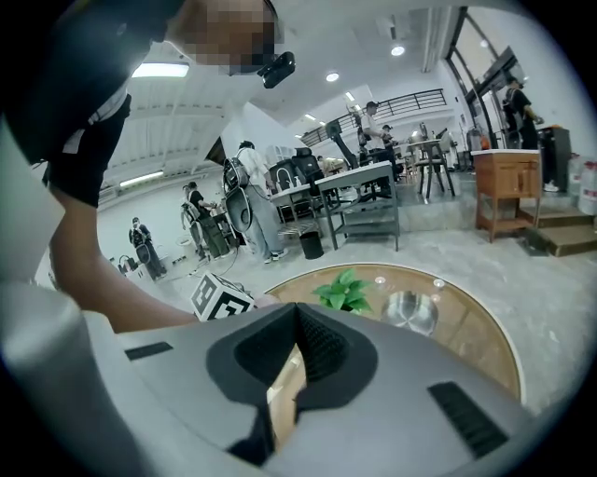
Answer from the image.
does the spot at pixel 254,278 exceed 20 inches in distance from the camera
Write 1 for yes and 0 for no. 1
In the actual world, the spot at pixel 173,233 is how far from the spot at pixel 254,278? 444.4 centimetres
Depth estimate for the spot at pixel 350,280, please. 24.3 centimetres
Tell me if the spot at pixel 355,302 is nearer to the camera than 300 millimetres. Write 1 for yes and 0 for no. 1
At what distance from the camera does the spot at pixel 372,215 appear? 152.6 centimetres
